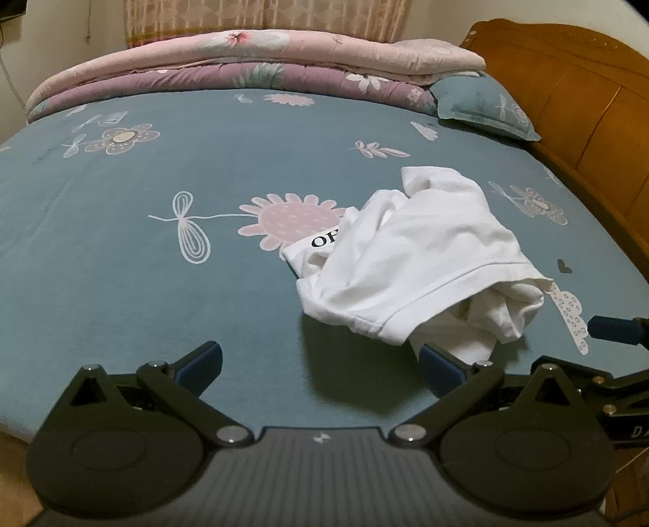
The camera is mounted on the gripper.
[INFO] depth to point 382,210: 25.8 centimeters
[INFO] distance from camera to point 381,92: 88.2 centimeters
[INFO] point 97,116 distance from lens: 60.8 centimeters
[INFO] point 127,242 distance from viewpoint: 29.3 centimeters
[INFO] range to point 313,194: 40.9 centimeters
